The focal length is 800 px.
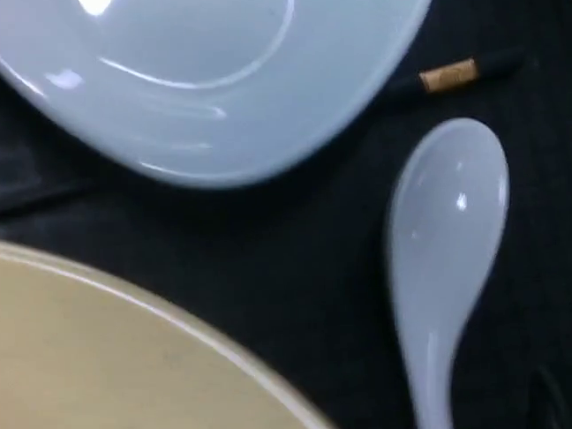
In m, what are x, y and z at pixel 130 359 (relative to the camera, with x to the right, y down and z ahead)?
(-0.030, 0.028, 0.154)

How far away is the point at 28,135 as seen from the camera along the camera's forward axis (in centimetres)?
22.8

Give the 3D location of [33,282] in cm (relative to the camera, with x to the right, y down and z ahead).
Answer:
(-4.7, 1.3, 15.0)

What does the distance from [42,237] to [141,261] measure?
0.028 metres

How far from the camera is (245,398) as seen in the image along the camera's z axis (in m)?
0.155

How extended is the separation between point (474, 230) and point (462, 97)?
0.052 metres

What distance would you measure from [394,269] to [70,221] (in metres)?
0.094

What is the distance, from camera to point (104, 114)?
0.207 metres

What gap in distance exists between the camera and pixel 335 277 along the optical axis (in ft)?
0.802

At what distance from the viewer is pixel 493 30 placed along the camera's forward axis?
273 mm

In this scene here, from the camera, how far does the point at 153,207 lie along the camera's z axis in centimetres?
23.4

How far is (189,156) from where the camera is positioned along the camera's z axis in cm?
21.2

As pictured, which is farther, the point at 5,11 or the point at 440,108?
the point at 440,108

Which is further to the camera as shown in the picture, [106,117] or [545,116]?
[545,116]

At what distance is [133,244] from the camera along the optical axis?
0.231m

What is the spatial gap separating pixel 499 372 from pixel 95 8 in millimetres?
166

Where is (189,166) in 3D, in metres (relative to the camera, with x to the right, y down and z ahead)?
(-0.026, -0.013, 0.211)

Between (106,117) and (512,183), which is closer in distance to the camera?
(106,117)

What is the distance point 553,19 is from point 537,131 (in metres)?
0.042

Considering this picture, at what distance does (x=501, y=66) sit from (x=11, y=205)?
0.537 ft

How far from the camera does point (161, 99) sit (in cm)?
22.3
